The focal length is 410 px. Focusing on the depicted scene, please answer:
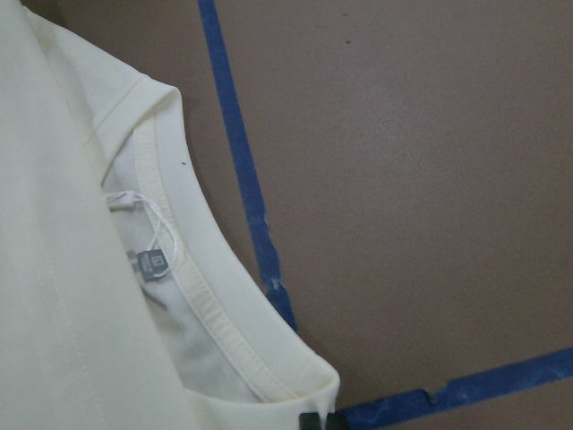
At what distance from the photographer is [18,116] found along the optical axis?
232 mm

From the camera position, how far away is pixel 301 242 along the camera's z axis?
0.193 metres

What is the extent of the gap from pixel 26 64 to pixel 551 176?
0.293 metres

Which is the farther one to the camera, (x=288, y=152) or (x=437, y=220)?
(x=288, y=152)

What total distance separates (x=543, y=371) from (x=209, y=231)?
6.00 inches

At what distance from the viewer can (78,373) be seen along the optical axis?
0.174 m

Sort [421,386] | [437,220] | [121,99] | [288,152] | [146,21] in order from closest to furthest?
[421,386], [437,220], [288,152], [121,99], [146,21]

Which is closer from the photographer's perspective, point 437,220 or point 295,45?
point 437,220

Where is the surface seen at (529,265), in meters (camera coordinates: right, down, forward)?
(0.105, 0.023, 0.179)

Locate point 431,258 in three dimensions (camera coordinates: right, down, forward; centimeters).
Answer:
(6.4, 2.0, 18.4)

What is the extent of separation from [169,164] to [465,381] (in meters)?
0.169

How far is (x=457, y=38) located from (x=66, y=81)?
0.745ft

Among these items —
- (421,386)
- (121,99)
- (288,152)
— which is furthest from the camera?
(121,99)

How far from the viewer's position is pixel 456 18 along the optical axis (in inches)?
9.30

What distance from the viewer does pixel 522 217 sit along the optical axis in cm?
18.8

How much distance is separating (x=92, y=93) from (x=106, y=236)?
9.4 cm

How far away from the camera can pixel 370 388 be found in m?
0.166

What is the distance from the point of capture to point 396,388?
0.166 metres

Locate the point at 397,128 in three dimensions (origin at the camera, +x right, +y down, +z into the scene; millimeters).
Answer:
(56, -44, 212)

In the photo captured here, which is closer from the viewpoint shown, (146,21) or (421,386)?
(421,386)

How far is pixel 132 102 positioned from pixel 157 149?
36 mm

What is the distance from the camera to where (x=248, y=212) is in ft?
0.663

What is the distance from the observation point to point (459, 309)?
0.573 ft
